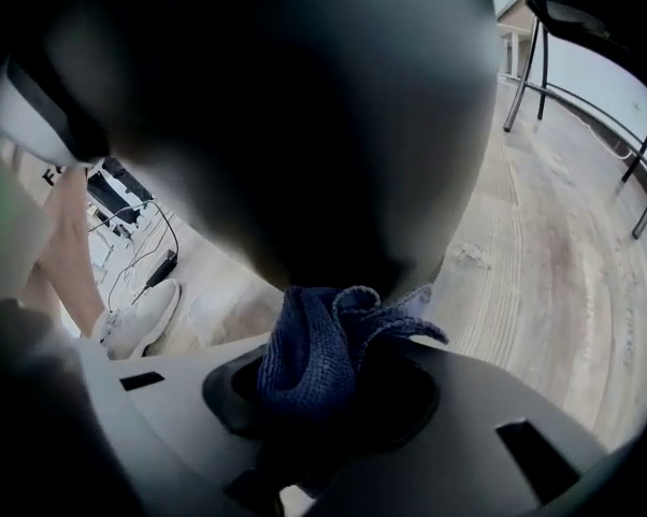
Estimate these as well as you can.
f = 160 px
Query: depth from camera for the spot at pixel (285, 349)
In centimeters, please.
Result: Its depth is about 7.1 centimeters.
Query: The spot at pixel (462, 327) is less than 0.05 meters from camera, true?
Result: no
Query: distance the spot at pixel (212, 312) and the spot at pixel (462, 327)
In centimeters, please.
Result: roughly 32.3 centimeters
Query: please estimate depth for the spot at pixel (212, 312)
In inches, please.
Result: It's about 8.8 inches away.
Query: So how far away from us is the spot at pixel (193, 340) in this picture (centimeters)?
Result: Maybe 20.7 centimeters.
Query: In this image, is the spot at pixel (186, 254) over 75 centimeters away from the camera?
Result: no
